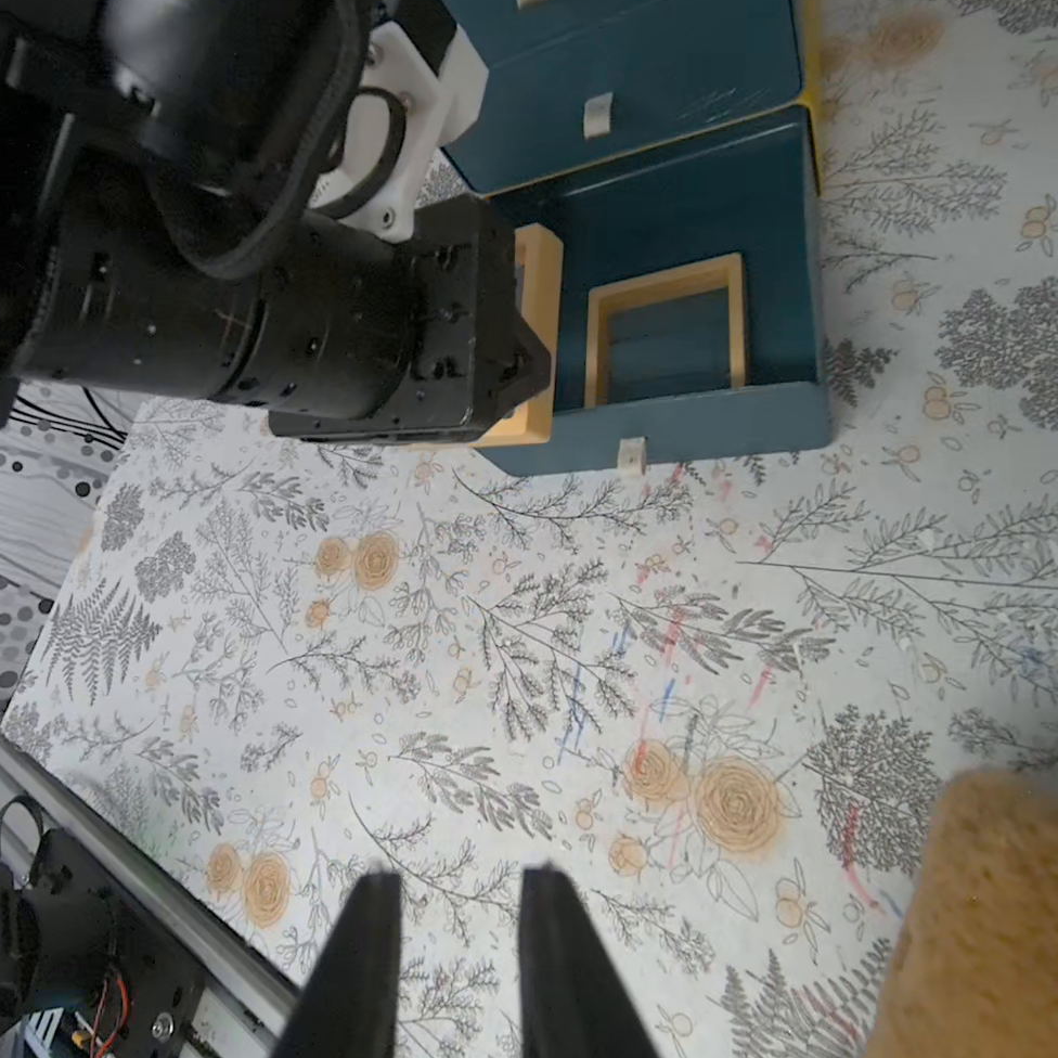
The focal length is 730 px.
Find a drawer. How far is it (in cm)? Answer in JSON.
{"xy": [696, 59], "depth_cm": 34.0}
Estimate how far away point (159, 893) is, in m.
0.491
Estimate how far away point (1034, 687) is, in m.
0.298
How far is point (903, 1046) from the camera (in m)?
0.214
